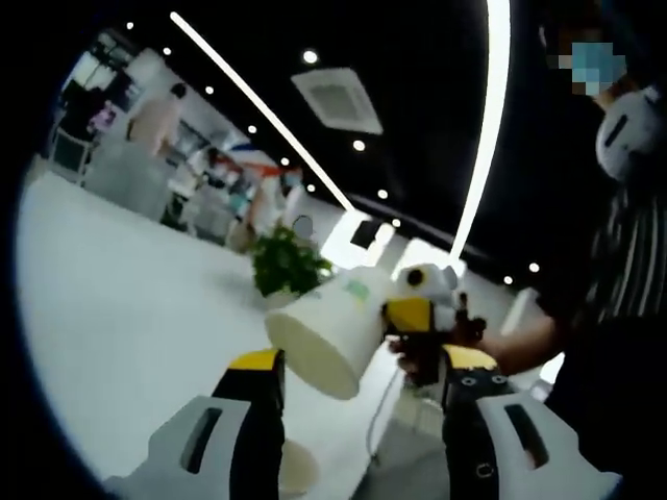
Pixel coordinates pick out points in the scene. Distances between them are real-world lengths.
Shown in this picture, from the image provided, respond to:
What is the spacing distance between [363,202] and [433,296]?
513.7 centimetres

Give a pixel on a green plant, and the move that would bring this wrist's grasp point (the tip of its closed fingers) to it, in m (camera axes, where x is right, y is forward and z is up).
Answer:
(283, 264), offset (-0.237, 0.577, 0.026)

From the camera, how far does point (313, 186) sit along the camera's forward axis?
5.755m

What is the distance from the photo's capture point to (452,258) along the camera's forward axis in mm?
4995

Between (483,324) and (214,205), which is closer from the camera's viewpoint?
(483,324)

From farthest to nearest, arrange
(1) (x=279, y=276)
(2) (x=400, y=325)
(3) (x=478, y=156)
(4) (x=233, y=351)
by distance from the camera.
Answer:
(3) (x=478, y=156) → (1) (x=279, y=276) → (4) (x=233, y=351) → (2) (x=400, y=325)

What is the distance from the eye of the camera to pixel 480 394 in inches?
2.45

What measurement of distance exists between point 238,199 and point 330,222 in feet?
8.308

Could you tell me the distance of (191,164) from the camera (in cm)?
315.5

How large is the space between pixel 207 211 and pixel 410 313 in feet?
8.848

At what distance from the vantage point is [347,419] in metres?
0.401

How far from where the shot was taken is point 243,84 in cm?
230.8

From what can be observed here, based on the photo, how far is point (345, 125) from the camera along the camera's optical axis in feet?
7.607

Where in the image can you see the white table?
(125, 323)

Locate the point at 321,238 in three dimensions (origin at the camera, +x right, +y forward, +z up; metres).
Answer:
(-0.896, 5.553, 0.468)

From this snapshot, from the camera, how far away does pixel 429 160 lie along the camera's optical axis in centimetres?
276.2

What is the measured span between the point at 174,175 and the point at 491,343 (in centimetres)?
508.5

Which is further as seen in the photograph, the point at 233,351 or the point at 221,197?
the point at 221,197

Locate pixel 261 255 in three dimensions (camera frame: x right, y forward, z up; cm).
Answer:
(-34.8, 75.2, 0.3)
